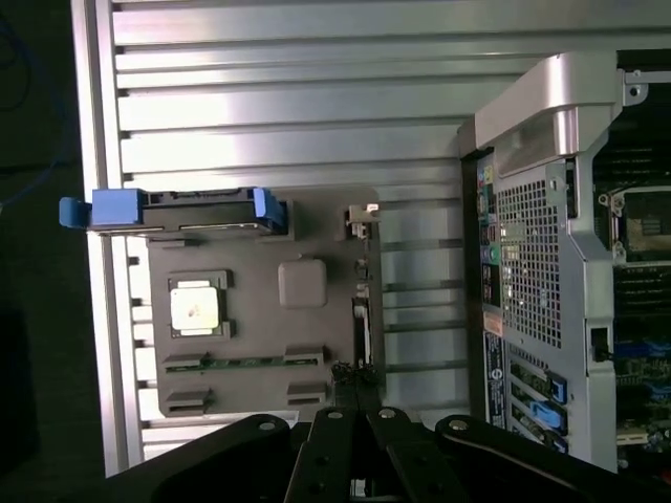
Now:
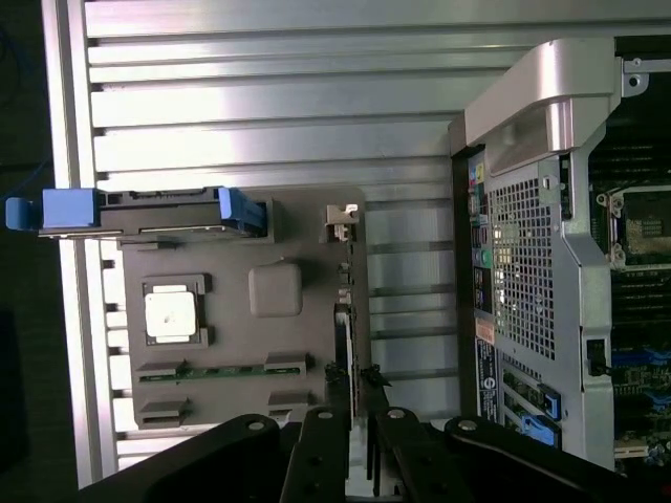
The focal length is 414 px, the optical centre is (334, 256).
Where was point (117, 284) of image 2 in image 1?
[143, 280]
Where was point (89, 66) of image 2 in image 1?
[116, 72]
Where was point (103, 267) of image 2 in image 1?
[129, 264]
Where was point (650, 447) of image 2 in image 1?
[650, 435]
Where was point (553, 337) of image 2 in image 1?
[559, 327]
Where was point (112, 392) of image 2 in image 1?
[137, 383]
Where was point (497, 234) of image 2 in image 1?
[505, 232]
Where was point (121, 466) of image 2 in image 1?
[145, 454]
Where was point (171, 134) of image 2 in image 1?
[194, 137]
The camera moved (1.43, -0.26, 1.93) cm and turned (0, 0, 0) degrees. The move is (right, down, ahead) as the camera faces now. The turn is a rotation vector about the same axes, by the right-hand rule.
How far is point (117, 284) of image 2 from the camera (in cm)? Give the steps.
Same point in image 1: (143, 280)
Lens distortion: small
With the camera's turn undone = (143, 280) rotated by (0, 0, 0) degrees = (143, 280)
Parallax in x = 143 - 117 = 26 px
Pixels from centre = 143 - 334 = -191 px
Depth = (focal length × move right - pixels from centre × move ahead) / parallax = (414 × 1.43 - (-191) × 1.93) / 26 = (592.02 - (-368.63)) / 26 = 960.65 / 26 = 36.9 cm
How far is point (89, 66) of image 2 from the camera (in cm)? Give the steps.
Same point in image 1: (116, 72)
Lens distortion: small
With the camera's turn undone = (116, 72) rotated by (0, 0, 0) degrees = (116, 72)
Parallax in x = 116 - 89 = 27 px
Pixels from centre = 116 - 334 = -218 px
Depth = (focal length × move right - pixels from centre × move ahead) / parallax = (414 × 1.43 - (-218) × 1.93) / 27 = (592.02 - (-420.74)) / 27 = 1012.76 / 27 = 37.5 cm
